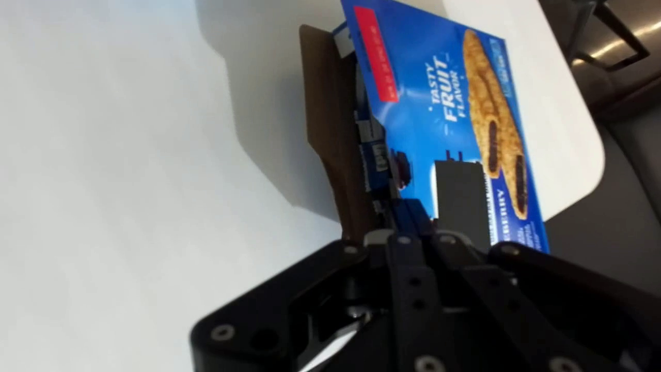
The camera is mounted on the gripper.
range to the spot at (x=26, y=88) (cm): 22.4
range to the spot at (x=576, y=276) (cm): 10.7
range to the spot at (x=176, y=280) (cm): 23.7
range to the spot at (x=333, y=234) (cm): 27.0
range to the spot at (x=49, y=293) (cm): 21.6
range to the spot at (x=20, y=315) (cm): 21.1
